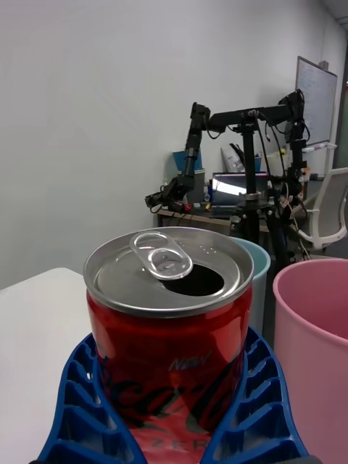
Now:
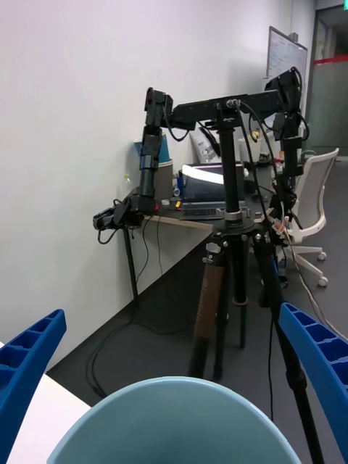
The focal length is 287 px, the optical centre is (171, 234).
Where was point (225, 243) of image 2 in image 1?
[244, 215]
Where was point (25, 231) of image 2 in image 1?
[81, 218]
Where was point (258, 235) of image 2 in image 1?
[270, 211]
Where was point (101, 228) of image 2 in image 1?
[152, 204]
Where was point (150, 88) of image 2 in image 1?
[194, 102]
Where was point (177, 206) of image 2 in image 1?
[207, 208]
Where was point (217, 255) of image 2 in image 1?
[238, 224]
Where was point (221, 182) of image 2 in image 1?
hidden
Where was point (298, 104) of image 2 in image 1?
[302, 115]
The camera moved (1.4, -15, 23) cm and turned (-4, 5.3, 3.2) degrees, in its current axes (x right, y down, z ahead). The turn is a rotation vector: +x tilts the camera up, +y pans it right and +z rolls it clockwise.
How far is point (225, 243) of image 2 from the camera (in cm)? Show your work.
Match in image 1: (244, 215)
Lens distortion: small
Corrected for the turn = (244, 215) rotated by (4, -5.3, -3.2) degrees = (215, 192)
Shift in y = 192 - 243 = -51 px
Pixels from centre = 192 - 234 = -42 px
Depth = (focal length · move down - pixels from centre · move ahead) / shift = (287 · (-15) - (-42) · 23) / (-51) = (-4305 - (-966)) / (-51) = -3339 / (-51) = 65.5 cm
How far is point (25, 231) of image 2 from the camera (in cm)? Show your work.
Match in image 1: (81, 218)
Lens distortion: small
Corrected for the turn = (81, 218) rotated by (4, -5.3, -3.2) degrees = (49, 203)
Shift in y = 203 - 231 = -28 px
Pixels from centre = 203 - 234 = -31 px
Depth = (focal length · move down - pixels from centre · move ahead) / shift = (287 · (-15) - (-31) · 23) / (-28) = (-4305 - (-713)) / (-28) = -3592 / (-28) = 128.3 cm
